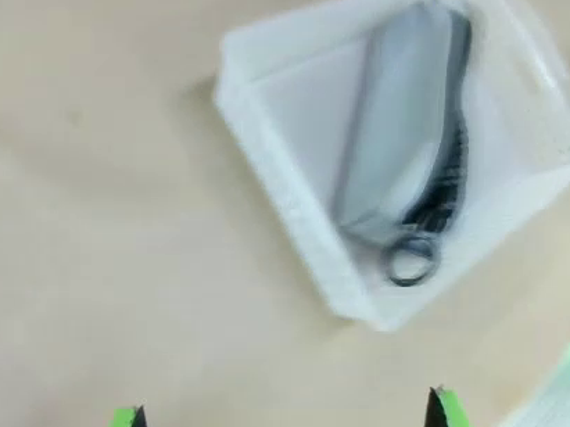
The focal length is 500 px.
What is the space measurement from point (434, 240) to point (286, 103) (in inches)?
6.37

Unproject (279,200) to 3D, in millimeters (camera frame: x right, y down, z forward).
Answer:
(-4, -9, 357)

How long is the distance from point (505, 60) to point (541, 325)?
0.269 metres

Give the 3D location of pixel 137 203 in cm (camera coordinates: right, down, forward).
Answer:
(-10.4, -0.8, 34.7)

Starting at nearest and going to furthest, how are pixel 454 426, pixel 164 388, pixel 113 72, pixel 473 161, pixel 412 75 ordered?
pixel 454 426 → pixel 164 388 → pixel 113 72 → pixel 412 75 → pixel 473 161

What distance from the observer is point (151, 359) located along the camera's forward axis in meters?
0.329

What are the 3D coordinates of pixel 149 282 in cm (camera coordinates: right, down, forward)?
(-9.5, 4.7, 33.9)

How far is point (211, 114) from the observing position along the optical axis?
37.9cm

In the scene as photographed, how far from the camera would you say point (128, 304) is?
331 millimetres

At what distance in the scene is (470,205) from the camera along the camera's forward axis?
1.471 feet

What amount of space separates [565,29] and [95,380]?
0.682 metres

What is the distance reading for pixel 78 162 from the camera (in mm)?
337

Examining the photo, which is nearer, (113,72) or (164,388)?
(164,388)

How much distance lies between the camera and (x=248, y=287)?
36.5 cm

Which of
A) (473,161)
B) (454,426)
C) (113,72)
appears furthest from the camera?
(473,161)

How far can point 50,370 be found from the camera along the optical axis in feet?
0.988

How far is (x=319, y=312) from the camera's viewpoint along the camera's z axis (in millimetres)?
381

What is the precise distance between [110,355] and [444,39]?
356 mm

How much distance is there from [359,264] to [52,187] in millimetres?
241

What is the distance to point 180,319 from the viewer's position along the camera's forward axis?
34.2cm

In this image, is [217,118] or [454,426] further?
[217,118]

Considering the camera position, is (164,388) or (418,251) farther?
(418,251)

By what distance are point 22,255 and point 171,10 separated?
0.746ft
